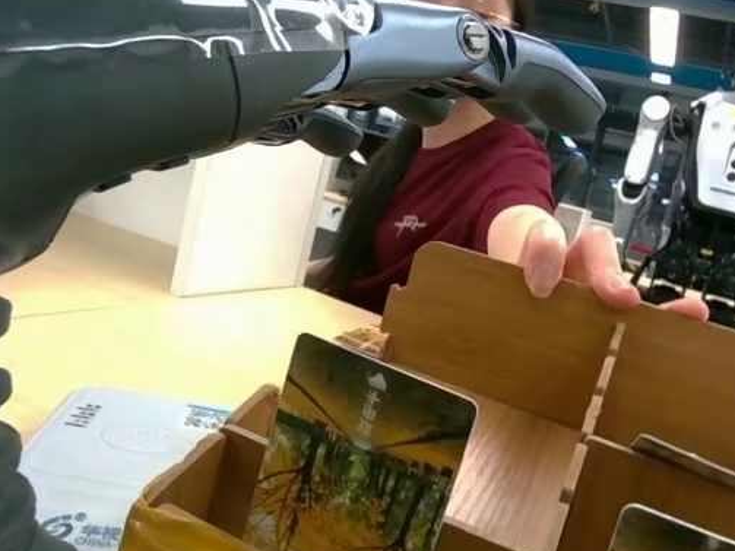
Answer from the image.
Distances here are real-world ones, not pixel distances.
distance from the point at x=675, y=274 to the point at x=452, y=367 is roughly 178.9 centimeters
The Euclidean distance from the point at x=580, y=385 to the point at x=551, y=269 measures 4.8 centimeters.
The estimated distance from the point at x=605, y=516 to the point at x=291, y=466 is 9.0 centimeters.
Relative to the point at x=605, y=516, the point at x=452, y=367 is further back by 9.6 centimeters.
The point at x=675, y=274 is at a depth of 181.8 centimeters.
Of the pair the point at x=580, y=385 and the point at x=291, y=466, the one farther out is the point at x=580, y=385.
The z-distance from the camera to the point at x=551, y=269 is 23.9 centimeters.
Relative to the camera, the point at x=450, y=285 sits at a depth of 26.6 centimeters.
